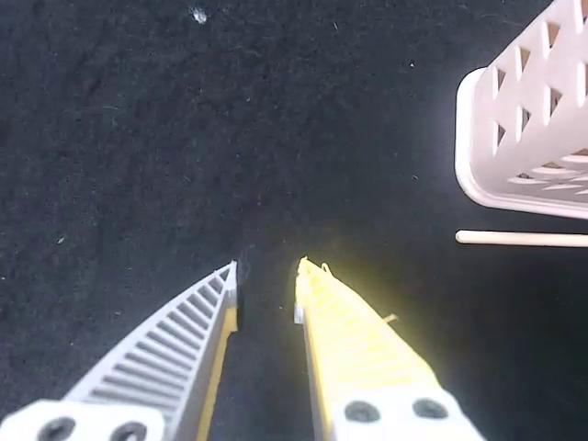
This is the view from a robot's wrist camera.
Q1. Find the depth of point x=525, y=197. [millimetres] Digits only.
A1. 192

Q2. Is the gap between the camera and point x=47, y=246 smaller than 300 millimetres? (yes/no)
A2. Yes

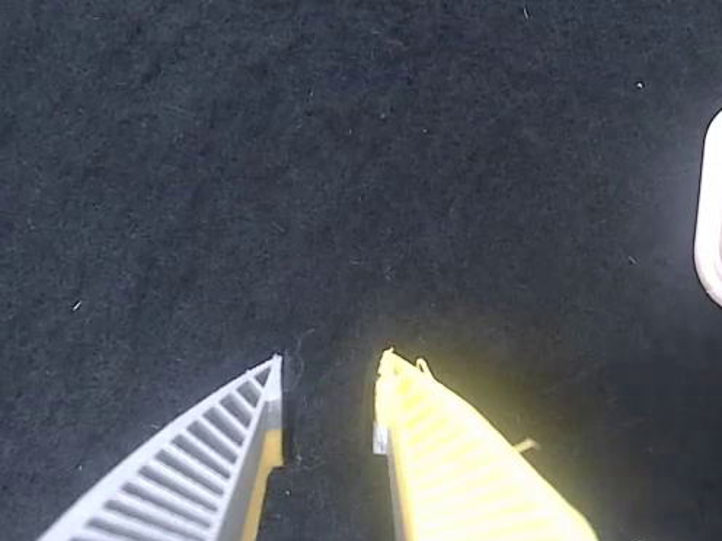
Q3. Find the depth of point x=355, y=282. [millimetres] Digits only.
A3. 195

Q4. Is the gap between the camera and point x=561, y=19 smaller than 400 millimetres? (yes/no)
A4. Yes

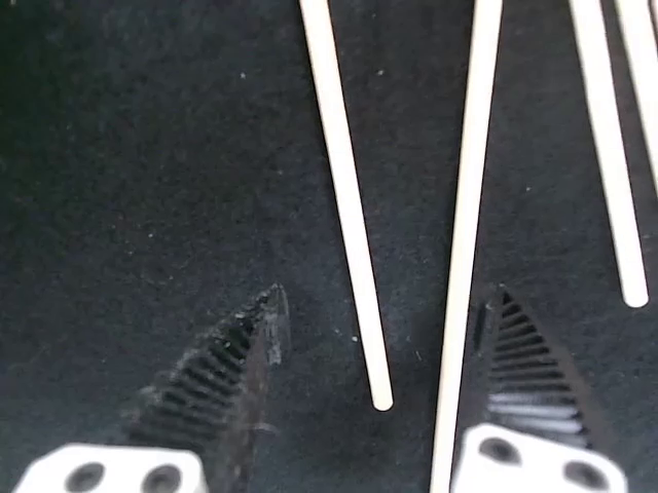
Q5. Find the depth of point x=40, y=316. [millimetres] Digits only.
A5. 123

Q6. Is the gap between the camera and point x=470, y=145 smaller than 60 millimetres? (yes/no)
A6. No

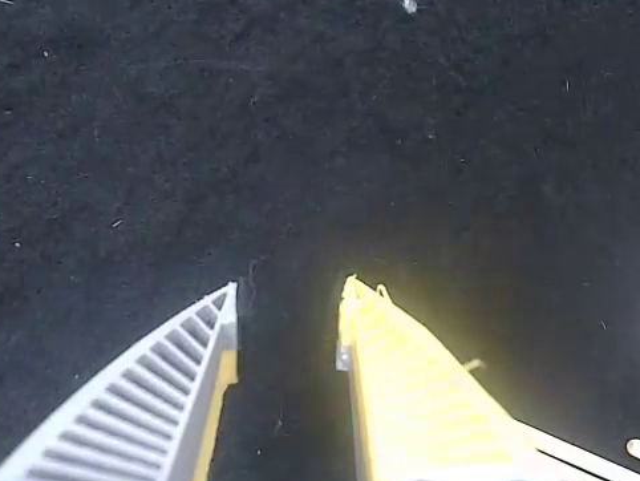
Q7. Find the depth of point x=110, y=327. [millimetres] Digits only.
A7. 174

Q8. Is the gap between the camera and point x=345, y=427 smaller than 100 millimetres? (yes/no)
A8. No

